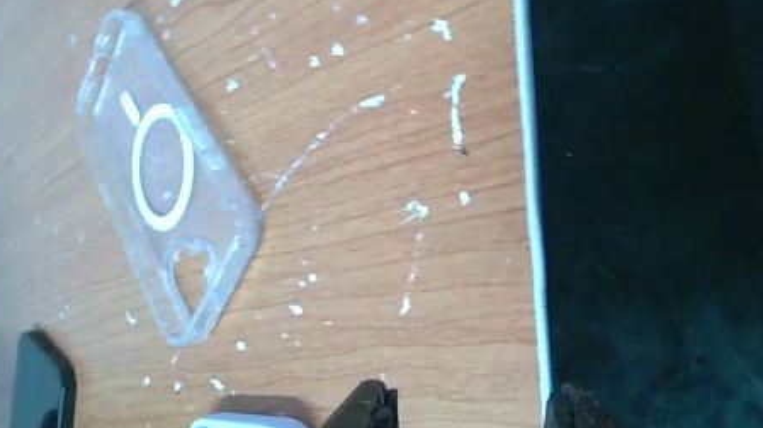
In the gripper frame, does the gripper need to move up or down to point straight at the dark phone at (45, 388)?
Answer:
down
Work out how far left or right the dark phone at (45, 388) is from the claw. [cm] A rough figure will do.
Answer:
left 25 cm
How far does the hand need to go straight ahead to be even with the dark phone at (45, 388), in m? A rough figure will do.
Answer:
0.21 m
